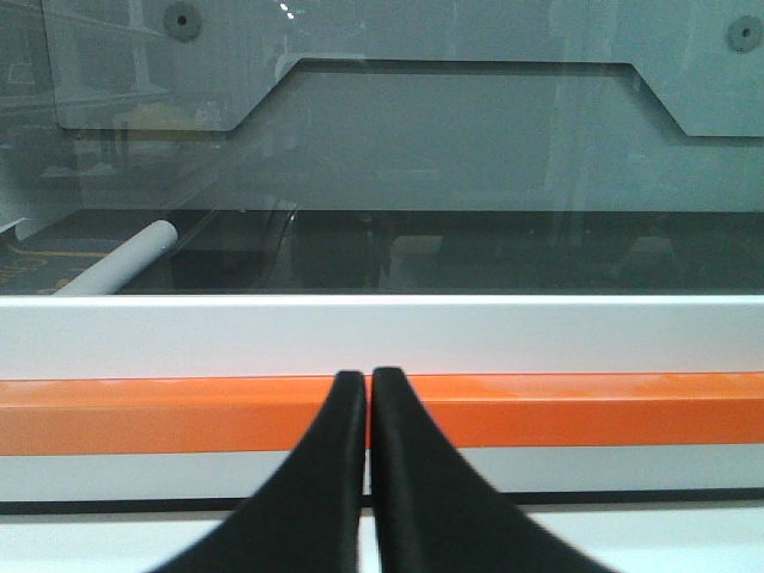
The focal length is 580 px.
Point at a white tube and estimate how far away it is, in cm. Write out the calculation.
Pixel: (141, 250)
Endpoints: (110, 254), (128, 280)
Size in pixels = sqrt((128 - 110)^2 + (280 - 254)^2) = 32 px
True size: about 3.3 cm
Distance from the camera = focal length * true size / size in pixels = 580 * 3.3 / 32 = 59.8 cm
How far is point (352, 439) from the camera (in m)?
0.089
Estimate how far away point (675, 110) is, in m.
0.933
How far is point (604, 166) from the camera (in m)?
0.971
